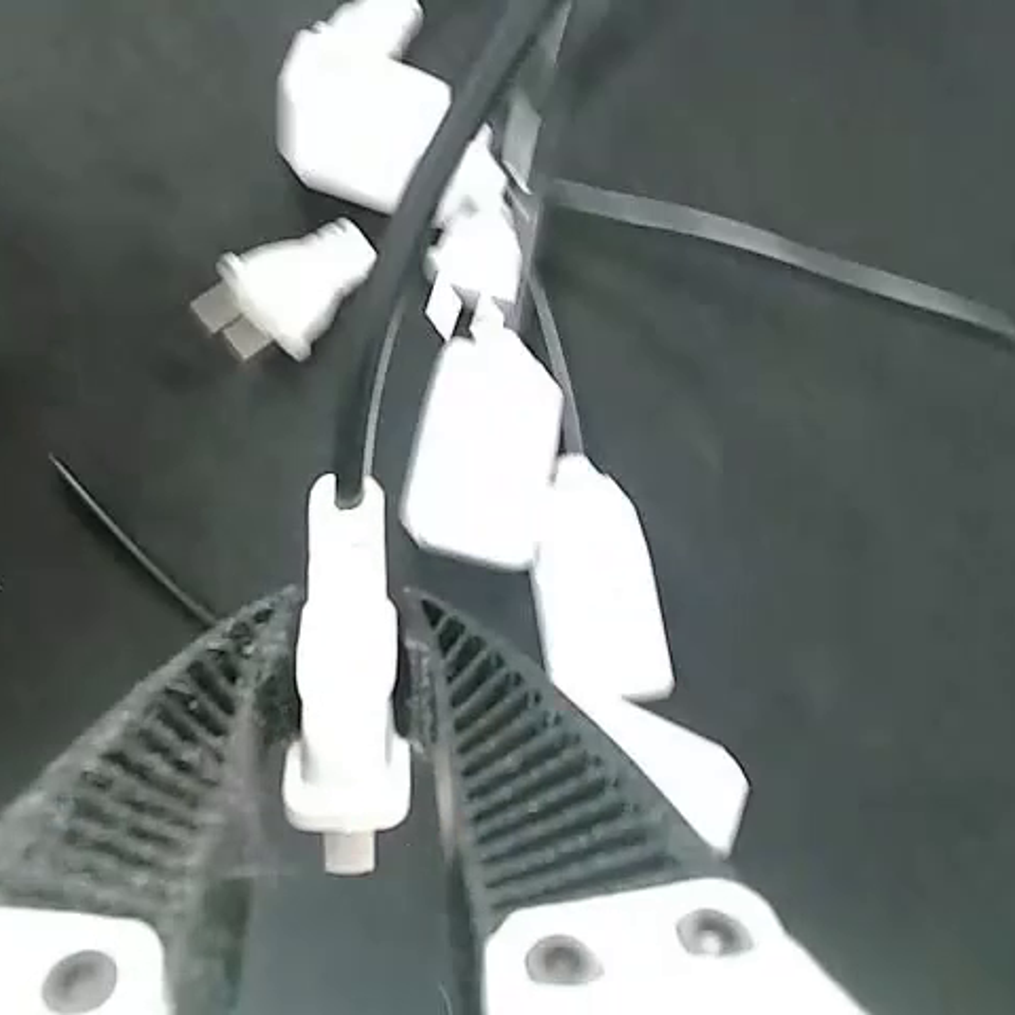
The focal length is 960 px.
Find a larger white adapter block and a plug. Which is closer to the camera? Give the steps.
Larger white adapter block: at (487, 443), depth ≈ 24.0 cm
Plug: at (345, 772), depth ≈ 11.9 cm
Comparison: 11.9 < 24.0
Answer: plug
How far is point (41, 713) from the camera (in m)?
0.23
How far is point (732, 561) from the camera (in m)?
0.27
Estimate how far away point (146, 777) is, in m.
0.10
